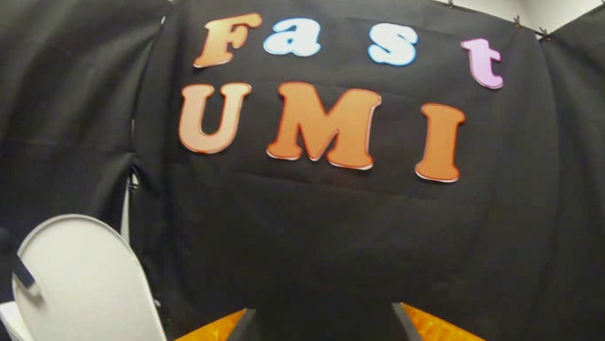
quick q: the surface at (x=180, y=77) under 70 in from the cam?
yes

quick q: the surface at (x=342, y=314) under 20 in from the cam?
no

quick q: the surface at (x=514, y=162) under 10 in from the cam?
no

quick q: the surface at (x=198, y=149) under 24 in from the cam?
no

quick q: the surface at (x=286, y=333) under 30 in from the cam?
no

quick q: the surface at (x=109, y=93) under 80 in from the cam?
yes

